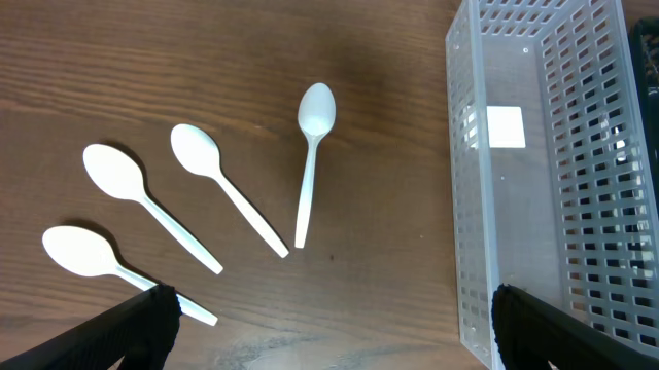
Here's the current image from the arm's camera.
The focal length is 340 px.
How far forward is the white spoon at 196,148, measured from the fingertips along where the gripper points? Measure in millimetres. Number only. -> 237
How far must you still advance to be level with the white container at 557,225? Measure in millimetres. Number only. -> 208
Which way is the white container, left or right of the gripper jaws? -> right
By how much, and which way, is the white spoon at 196,148 off to the side of the gripper? Measure in millimetres. Number only. Use signs: + is right. -> -132
